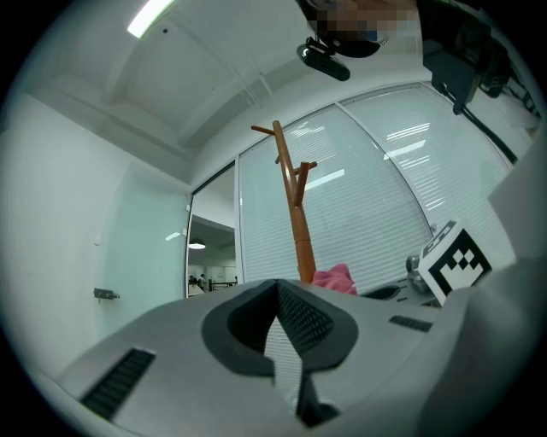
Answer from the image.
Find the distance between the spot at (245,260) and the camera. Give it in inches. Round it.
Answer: 31 inches
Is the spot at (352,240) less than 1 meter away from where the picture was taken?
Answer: Yes
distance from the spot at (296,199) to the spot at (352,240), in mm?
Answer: 445 millimeters
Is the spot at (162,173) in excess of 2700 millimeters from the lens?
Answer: No
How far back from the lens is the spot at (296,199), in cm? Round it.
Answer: 25 centimeters
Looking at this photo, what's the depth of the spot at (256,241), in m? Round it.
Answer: 0.79 meters
